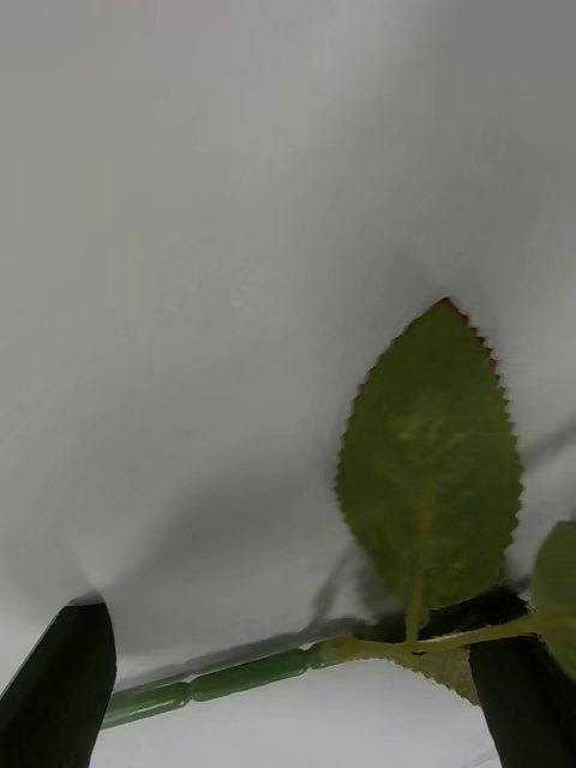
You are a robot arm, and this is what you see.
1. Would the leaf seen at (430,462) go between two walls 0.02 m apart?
No
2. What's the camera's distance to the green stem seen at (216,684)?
Close to 11.5 cm.
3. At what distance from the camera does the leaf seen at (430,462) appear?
Close to 8.3 cm.
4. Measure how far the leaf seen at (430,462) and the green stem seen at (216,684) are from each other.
About 8.0 cm apart.
